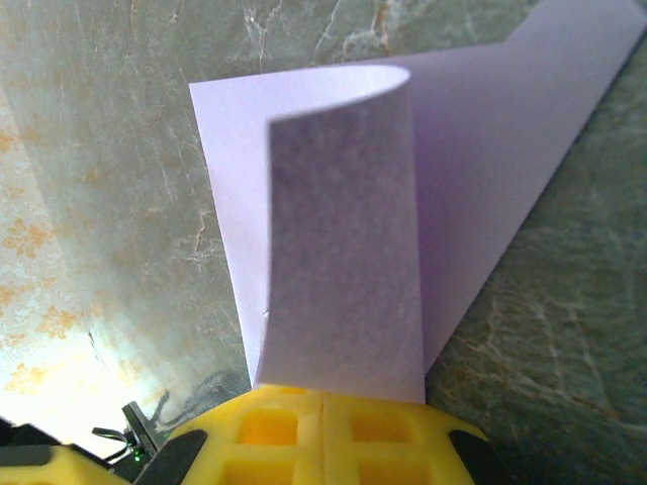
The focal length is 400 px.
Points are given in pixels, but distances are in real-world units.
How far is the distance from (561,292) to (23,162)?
694 millimetres

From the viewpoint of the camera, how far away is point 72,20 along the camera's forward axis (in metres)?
0.168

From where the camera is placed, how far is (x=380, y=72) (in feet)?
0.182

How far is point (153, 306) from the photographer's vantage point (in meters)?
0.216

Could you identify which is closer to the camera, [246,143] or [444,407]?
[444,407]

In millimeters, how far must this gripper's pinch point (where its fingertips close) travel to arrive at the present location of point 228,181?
57

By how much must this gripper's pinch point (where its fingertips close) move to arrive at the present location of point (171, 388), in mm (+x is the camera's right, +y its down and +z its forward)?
(-100, 60, 157)

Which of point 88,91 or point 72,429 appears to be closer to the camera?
point 88,91

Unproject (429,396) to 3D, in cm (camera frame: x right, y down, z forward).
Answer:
(1.8, 2.8, 7.0)

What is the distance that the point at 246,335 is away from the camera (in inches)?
4.86

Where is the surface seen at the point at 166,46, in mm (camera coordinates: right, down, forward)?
(-44, -52, 107)

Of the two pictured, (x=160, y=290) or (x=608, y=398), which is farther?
(x=160, y=290)

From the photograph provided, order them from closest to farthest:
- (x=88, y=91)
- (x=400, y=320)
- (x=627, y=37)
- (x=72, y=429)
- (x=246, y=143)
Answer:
1. (x=627, y=37)
2. (x=400, y=320)
3. (x=246, y=143)
4. (x=88, y=91)
5. (x=72, y=429)

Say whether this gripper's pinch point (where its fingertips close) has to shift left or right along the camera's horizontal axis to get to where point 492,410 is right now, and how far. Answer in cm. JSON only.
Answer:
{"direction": "right", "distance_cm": 2.5}

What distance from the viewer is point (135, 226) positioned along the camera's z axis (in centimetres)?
19.2

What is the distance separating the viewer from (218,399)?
173mm

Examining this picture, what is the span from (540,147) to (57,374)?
0.785 metres

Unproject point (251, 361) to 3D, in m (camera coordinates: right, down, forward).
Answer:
(-0.024, 0.039, 0.125)

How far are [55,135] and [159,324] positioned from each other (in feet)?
0.608

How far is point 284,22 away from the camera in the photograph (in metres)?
0.069

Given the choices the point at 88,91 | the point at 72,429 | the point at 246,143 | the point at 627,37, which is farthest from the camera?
the point at 72,429

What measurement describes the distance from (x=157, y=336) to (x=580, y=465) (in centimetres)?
22.9

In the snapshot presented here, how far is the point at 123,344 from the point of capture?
0.353 meters

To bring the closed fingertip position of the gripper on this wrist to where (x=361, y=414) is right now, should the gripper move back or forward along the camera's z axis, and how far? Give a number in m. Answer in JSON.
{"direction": "back", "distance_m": 0.023}

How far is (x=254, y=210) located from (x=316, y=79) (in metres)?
0.038

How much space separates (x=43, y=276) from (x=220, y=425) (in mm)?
674

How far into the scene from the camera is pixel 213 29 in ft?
0.285
